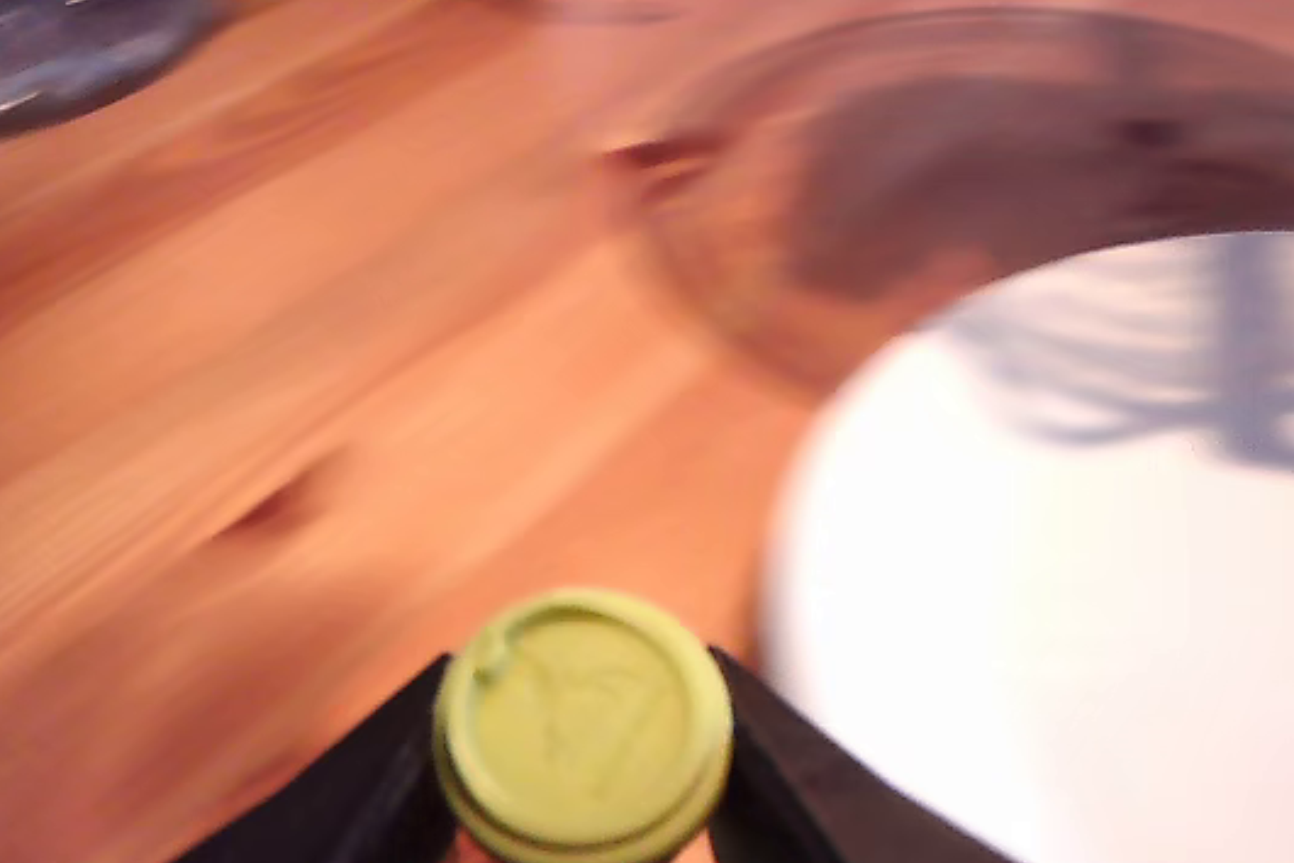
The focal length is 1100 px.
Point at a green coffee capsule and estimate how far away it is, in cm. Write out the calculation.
Position in the image: (583, 730)
Endpoints: (478, 844), (690, 632)
Size in the image = sqrt((690 - 478)^2 + (844 - 632)^2) = 300 px
Physical size: about 3.0 cm
Depth = focal length * physical size / size in the image = 1100 * 3.0 / 300 = 11.0 cm
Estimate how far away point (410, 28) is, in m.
0.38
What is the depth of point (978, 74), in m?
0.32
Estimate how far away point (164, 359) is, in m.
0.26
